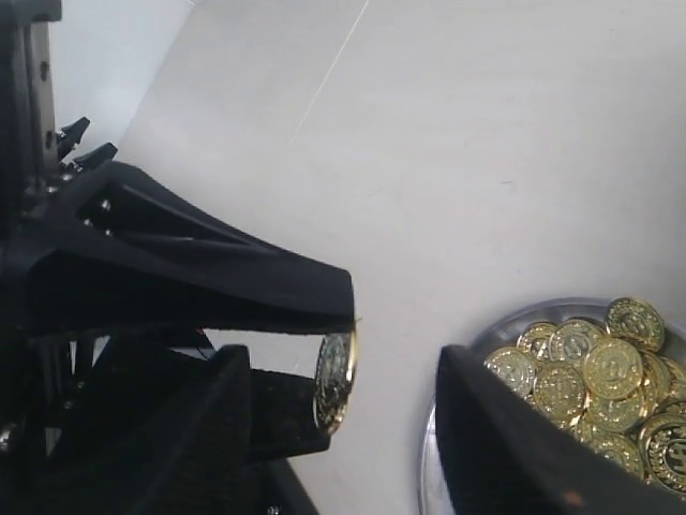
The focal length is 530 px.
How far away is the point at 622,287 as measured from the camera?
33.7cm

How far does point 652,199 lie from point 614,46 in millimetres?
150

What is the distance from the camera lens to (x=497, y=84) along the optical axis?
1.674 feet

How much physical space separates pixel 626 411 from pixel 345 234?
352 mm

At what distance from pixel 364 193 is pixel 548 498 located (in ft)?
1.78

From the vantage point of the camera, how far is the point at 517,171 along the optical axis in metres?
0.45

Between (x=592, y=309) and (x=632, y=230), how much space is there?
0.06 meters

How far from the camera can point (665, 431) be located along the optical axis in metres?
0.28

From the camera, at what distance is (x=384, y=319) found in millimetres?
491

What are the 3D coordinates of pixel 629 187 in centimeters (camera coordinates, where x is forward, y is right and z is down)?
(36.3, 19.6, -3.3)

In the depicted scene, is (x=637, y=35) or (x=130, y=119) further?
(x=130, y=119)

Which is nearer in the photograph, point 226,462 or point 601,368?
point 226,462

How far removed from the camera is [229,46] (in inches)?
51.95

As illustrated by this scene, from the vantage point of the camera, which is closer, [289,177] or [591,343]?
[591,343]

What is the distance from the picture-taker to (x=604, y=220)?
36.6 cm

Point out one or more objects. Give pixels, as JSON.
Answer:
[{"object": "coin", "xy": [336, 381]}]

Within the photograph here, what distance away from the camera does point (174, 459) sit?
0.07 meters

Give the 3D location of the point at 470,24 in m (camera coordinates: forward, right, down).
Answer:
(0.587, 0.142, -0.234)
